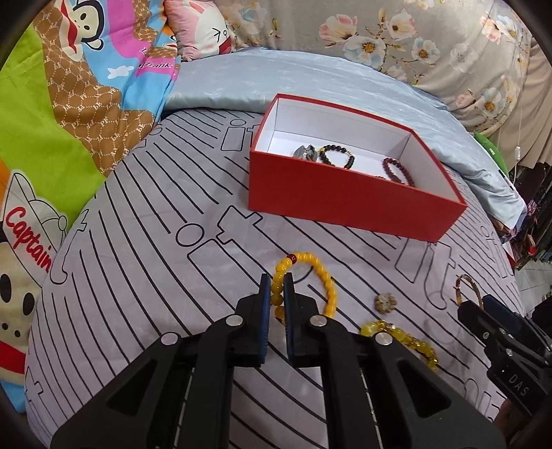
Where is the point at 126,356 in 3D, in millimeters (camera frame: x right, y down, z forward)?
(-110, 96, 103)

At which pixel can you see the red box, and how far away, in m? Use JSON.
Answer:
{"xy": [345, 197], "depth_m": 0.174}

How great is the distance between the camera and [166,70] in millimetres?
349

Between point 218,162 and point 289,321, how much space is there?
21.8 cm

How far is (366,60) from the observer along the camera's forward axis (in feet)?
2.575

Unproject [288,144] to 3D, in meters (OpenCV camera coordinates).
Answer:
(0.018, -0.115, 0.290)

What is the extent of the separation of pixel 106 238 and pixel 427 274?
330mm

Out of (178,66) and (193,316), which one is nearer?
(193,316)

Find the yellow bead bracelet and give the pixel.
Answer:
[307, 283]

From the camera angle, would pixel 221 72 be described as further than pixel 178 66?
No

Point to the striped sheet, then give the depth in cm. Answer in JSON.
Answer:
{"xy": [155, 276], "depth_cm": 14.8}

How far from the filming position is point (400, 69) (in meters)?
0.762

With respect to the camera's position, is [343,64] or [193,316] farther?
[343,64]

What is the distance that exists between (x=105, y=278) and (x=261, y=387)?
0.153 meters

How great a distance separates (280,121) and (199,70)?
37.6cm

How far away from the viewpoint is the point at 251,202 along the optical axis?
195 millimetres

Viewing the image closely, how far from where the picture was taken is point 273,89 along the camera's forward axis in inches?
14.22

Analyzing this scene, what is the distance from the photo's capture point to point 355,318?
0.485ft

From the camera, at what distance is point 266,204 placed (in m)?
0.194

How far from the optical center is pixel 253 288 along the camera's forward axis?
0.509 ft
